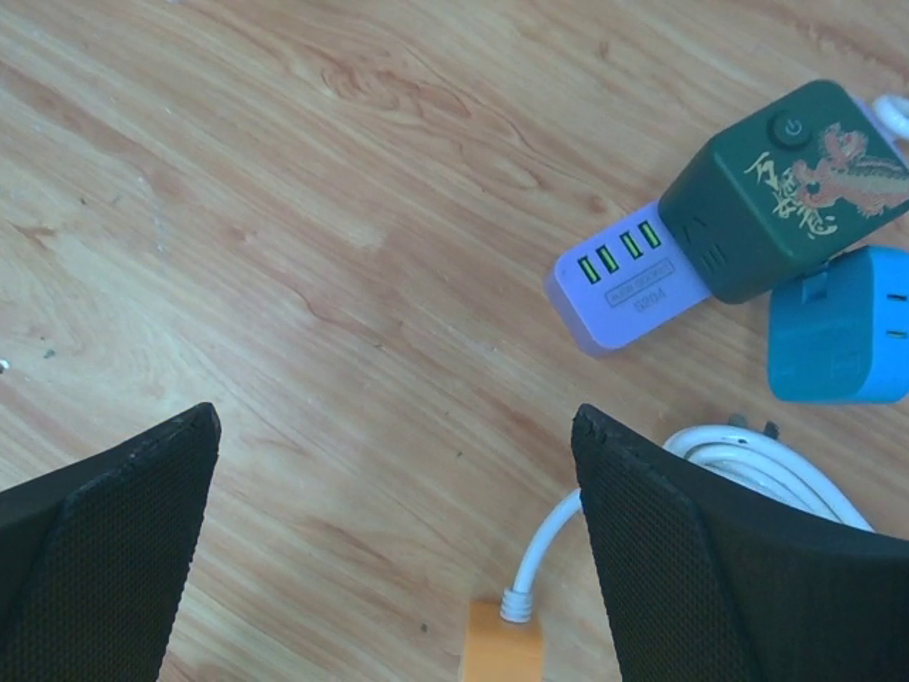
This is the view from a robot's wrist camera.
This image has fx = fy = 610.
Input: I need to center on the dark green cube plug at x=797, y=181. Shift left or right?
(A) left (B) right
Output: B
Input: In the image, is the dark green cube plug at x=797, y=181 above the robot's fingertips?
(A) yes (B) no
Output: A
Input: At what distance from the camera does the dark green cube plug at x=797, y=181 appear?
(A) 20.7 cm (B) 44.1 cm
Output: A
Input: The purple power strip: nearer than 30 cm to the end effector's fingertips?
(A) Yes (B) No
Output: A
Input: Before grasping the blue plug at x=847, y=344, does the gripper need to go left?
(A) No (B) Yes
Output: A
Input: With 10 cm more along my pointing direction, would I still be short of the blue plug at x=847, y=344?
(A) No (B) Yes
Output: A
